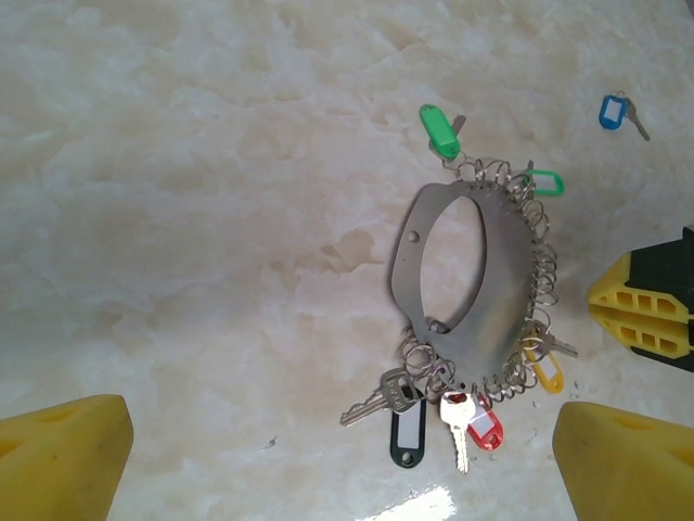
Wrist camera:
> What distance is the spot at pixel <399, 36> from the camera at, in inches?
13.9 in
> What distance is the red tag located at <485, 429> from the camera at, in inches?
11.3 in
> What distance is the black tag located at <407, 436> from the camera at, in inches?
10.4 in
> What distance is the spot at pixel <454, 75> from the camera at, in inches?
14.4 in
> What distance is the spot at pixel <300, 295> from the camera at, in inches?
10.4 in
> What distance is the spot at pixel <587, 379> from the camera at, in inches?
13.2 in
